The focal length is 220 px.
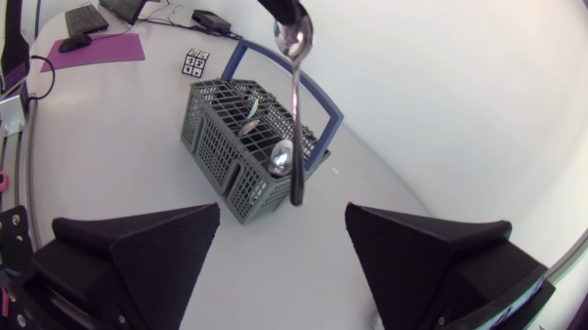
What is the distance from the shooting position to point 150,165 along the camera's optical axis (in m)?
0.313

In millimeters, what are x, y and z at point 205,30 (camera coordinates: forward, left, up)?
(838, 409, 623)

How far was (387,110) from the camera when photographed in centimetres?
69.8

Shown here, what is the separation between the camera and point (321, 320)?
0.905 ft

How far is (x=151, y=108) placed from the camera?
39.1cm

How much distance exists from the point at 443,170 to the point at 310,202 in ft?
1.686

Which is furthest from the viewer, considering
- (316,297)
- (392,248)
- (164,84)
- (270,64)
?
(270,64)

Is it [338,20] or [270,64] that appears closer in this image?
[338,20]

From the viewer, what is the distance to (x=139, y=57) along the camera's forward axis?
48.0 centimetres

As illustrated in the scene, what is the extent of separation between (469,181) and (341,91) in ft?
1.867

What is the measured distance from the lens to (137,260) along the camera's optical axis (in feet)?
0.150

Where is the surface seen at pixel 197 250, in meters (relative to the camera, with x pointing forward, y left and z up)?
(0.083, 0.040, -0.037)

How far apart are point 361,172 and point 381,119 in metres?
0.228

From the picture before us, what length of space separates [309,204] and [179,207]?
0.244 m

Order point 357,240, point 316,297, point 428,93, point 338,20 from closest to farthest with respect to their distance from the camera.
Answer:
point 357,240 → point 316,297 → point 428,93 → point 338,20

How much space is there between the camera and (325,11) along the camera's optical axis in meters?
0.699

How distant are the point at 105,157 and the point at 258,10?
3.136ft

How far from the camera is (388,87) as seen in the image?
0.671 m

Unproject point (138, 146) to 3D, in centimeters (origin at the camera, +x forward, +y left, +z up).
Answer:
(32.0, 27.2, 2.8)

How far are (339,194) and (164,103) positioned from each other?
0.450 metres

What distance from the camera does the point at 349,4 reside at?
2.097ft

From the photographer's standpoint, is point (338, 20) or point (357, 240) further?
point (338, 20)

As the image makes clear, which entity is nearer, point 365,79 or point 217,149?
point 217,149
